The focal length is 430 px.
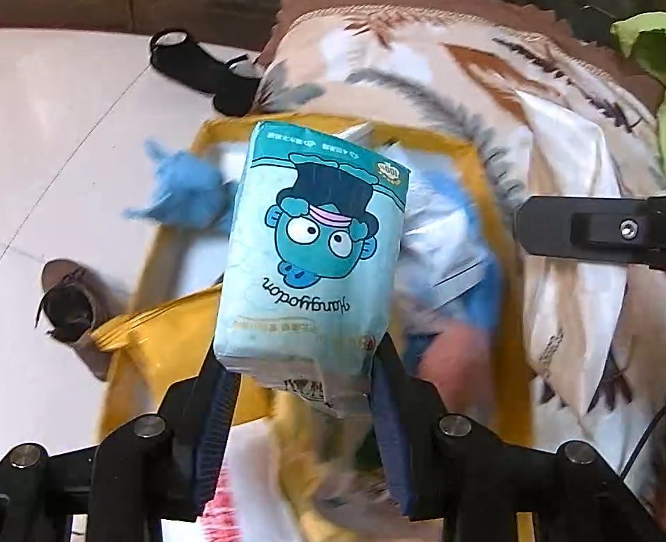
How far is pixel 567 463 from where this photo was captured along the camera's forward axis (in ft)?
0.23

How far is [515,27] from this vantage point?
47.7cm

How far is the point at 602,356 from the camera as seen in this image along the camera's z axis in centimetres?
11.0

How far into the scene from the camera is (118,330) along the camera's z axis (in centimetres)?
16.9

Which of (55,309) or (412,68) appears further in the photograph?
(55,309)

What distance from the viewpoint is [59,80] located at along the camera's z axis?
3.005 feet

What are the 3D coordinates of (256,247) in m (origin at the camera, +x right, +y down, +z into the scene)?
(-0.019, -0.006, 0.106)

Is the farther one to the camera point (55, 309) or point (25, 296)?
point (25, 296)

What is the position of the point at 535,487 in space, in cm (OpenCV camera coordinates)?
(4.0, 4.3, 6.9)

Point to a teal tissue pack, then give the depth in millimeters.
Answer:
(315, 258), 107 millimeters

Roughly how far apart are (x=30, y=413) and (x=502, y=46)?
842mm

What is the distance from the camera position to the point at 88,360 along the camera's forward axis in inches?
21.40

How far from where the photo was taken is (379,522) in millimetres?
165

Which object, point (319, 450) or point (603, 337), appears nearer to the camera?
point (603, 337)

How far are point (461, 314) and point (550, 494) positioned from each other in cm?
13.3

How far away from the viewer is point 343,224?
11.4 centimetres

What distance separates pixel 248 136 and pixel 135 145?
69.4 cm

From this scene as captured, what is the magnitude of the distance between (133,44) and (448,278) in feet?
4.09
